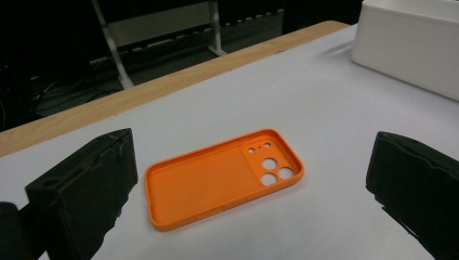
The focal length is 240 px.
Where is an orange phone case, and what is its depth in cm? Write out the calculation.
Location: (223, 176)
Edges: (147, 202), (294, 153)
Size in the image = √((294 - 147)² + (202 - 153)²) = 155 px
Actual size ≈ 15.5 cm
Distance = focal length × actual size / size in the image = 240 × 15.5 / 155 = 24.0 cm
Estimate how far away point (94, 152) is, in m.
0.070
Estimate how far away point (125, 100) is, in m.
0.389
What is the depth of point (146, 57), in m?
1.951
